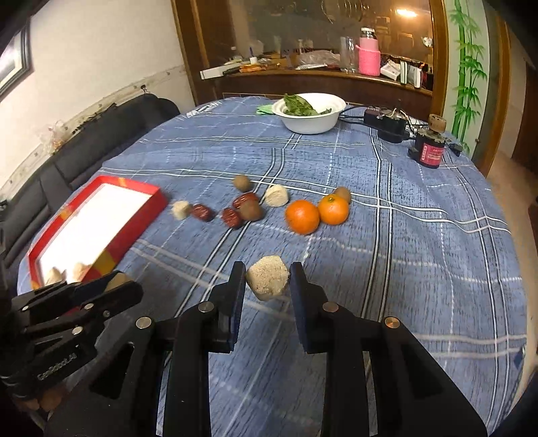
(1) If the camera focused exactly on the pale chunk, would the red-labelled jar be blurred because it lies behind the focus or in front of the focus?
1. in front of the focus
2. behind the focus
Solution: 2
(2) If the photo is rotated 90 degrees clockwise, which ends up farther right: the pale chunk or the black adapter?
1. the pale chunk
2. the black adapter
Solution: 2
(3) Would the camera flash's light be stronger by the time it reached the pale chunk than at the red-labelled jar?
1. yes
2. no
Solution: 1
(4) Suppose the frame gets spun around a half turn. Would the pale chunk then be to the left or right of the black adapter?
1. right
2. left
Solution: 1
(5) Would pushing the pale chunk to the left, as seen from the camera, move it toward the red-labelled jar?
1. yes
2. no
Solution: 2
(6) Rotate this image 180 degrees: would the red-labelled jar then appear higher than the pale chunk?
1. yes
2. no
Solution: 2
